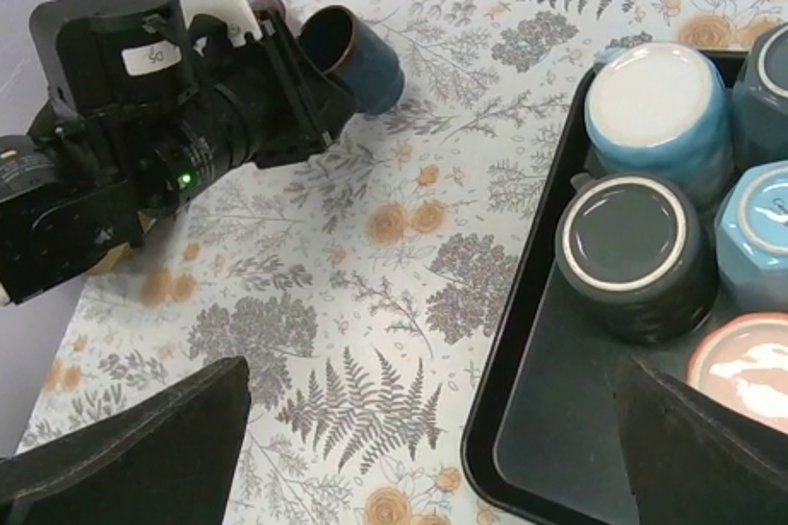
Left or right: which way does the pink mug at column 775, row 368 travel to reach the tray at column 541, row 436 in this shot?
=> left
Suppose the dark blue mug at column 342, row 47 doesn't move. Would the pink mug at column 775, row 368 have to travel farther from the camera or closer to the camera to reach it?
=> farther
Along the camera's axes, how far is it from the dark blue mug at column 342, row 47 to the tray at column 541, row 436 in each of left/right, up/down and forward/back?
=> right by 148 millimetres, then down by 299 millimetres, then back by 85 millimetres
